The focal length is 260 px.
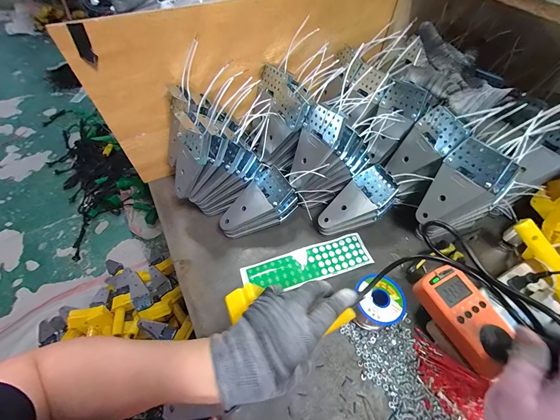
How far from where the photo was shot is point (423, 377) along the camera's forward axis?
340 mm

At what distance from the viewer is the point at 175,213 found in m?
0.48

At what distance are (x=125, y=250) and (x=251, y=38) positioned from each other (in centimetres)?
125.1

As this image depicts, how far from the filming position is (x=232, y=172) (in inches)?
16.18

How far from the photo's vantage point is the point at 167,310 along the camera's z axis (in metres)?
0.99

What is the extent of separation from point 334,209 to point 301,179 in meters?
0.08

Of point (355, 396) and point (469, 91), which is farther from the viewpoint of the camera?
point (469, 91)

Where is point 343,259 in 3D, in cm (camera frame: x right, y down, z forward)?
(11.1, 8.6, 44.2)

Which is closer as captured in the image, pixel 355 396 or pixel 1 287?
pixel 355 396

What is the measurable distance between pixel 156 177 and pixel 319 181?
336 millimetres

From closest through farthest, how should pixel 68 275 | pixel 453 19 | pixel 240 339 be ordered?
pixel 240 339, pixel 453 19, pixel 68 275

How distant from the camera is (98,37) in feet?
1.06

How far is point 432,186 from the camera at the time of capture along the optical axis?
0.40 m

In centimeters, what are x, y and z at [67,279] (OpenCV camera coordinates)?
(-103.4, 33.9, 124.1)

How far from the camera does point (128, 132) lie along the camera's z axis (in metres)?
0.44

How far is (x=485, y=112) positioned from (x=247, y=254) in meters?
0.42

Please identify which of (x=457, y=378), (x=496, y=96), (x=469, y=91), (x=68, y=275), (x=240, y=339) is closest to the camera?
(x=240, y=339)

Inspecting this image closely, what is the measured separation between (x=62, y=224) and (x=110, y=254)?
419 millimetres

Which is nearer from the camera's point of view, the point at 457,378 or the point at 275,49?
the point at 457,378

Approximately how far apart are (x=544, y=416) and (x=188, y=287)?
16.15 inches

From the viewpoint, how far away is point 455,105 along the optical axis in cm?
38.6

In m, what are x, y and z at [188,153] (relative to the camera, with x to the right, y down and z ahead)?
(-0.136, -0.084, 0.380)

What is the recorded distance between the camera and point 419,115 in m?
0.41
